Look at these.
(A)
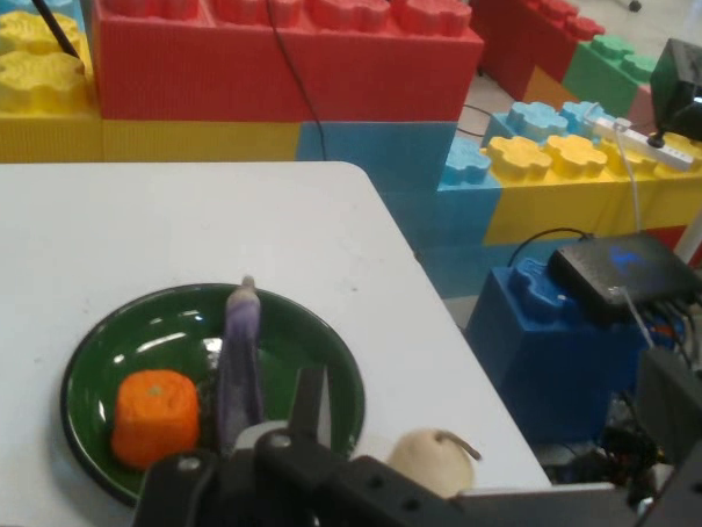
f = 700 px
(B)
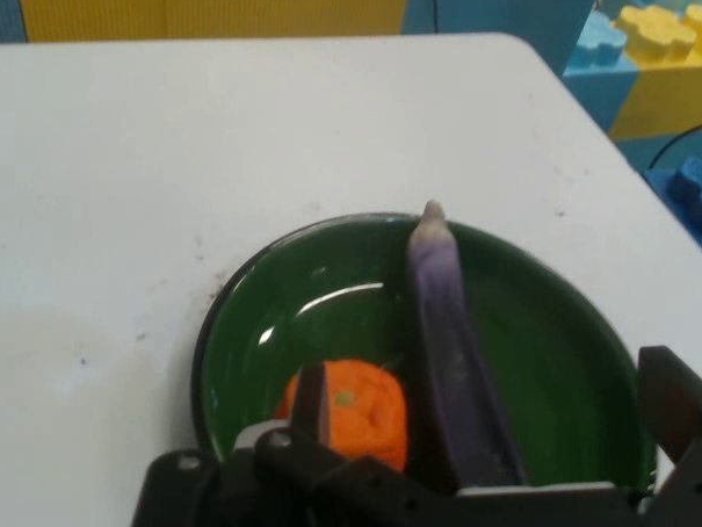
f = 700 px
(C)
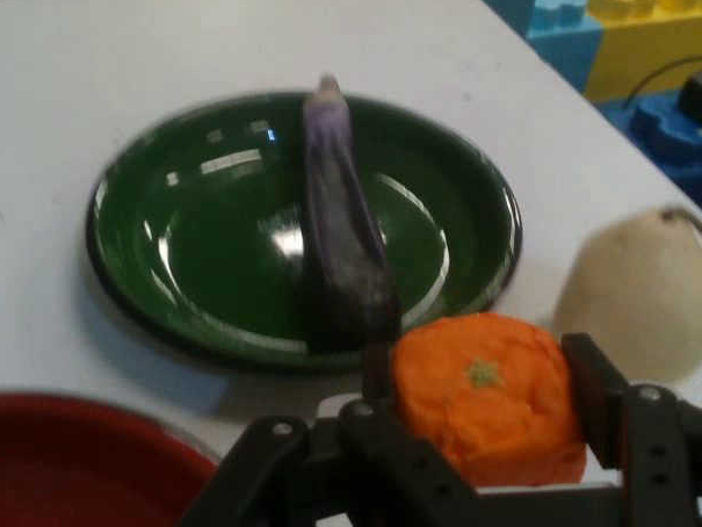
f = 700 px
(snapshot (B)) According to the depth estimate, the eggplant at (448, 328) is 35.8 centimetres from the camera.
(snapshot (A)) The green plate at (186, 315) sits 60.7 centimetres from the camera.
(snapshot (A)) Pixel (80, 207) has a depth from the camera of 71.3 centimetres.
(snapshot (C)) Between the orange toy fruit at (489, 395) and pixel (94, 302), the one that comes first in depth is the orange toy fruit at (489, 395).
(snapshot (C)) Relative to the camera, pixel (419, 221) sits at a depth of 41.1 centimetres.
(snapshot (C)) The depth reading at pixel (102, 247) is 34.3 centimetres.
